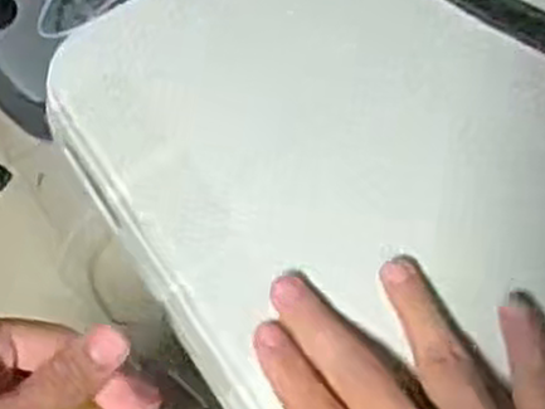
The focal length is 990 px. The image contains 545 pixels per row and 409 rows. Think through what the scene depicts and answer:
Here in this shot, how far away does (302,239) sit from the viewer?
46.2 centimetres

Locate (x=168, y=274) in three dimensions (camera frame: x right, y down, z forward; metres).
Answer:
(-0.044, 0.030, 0.417)

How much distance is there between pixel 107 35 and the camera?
457 mm

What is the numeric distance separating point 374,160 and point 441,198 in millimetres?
35

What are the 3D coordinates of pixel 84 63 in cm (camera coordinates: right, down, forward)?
(-8.7, -6.5, 45.2)

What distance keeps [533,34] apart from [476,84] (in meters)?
0.033

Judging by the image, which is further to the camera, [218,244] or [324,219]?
[324,219]

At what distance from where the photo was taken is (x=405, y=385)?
37.5 centimetres

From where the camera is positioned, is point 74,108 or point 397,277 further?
point 74,108

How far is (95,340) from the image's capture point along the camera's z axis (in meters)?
0.383

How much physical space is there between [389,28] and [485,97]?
5.5cm

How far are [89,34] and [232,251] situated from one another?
128mm

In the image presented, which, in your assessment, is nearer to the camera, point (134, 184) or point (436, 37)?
point (134, 184)

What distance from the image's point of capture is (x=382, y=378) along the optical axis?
37.6 centimetres

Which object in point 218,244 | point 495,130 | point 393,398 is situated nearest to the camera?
point 393,398

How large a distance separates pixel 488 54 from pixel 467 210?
0.073m

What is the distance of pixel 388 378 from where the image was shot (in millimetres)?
376

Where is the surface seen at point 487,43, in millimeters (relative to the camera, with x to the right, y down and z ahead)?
(98, -74, 467)

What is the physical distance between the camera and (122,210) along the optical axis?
0.427 meters

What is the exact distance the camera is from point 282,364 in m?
0.386

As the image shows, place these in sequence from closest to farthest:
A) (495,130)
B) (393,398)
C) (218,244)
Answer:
(393,398) → (218,244) → (495,130)

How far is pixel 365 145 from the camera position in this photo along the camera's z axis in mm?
469
